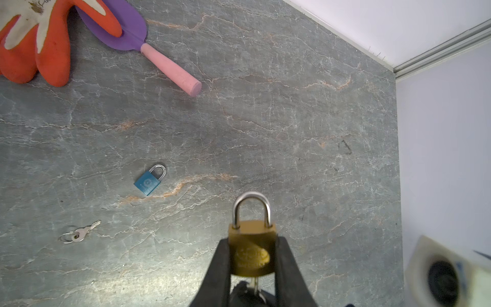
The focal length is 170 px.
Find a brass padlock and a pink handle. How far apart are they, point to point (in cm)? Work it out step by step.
Brass padlock: at (253, 236), depth ≈ 8.5 cm
Pink handle: at (173, 70), depth ≈ 26.1 cm
Difference across the image ≈ 19.2 cm
Depth difference = 26.1 − 8.5 = 17.6 cm
Distance = √(difference across the image² + depth difference²) = √(19.2² + 17.6²) = 26.0 cm
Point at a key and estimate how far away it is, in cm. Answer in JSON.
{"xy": [79, 237], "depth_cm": 21.5}
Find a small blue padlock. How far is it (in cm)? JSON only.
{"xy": [147, 182], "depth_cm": 24.4}
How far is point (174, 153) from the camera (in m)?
0.273
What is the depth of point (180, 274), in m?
0.255
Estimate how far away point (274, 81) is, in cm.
37.0
